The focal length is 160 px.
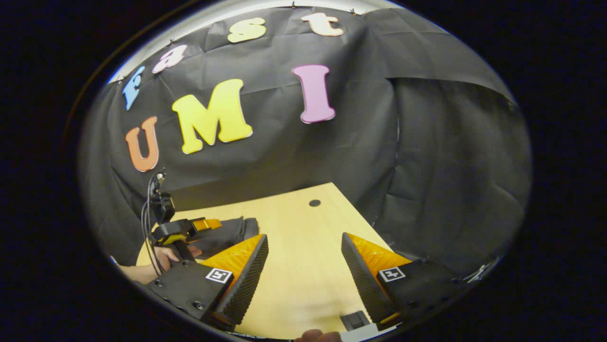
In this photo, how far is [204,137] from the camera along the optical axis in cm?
57.0

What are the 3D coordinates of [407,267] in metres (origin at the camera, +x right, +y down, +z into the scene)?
(0.066, 0.067, 0.064)

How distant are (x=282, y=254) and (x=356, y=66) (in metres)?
0.97

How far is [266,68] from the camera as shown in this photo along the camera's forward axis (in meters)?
0.50

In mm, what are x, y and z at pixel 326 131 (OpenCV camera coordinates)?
(104, -226, 685)

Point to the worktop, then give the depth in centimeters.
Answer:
(303, 247), 45.3 centimeters

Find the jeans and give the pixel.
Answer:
(227, 232)

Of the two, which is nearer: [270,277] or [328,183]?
[270,277]

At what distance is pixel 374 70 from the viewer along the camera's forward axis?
57.5 centimetres

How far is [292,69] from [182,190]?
87.2 cm

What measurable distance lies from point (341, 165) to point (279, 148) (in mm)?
332

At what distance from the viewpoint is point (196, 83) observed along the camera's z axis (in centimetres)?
45.6

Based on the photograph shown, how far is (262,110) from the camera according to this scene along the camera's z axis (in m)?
0.57

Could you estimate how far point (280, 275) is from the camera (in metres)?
0.35

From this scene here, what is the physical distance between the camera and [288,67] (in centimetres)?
51.3

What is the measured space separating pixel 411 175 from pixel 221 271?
94.1cm

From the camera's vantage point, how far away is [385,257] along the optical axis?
0.09 meters

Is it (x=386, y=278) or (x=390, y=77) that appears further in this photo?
(x=390, y=77)

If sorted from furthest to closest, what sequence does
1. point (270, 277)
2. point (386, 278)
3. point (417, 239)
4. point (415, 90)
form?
1. point (417, 239)
2. point (415, 90)
3. point (270, 277)
4. point (386, 278)
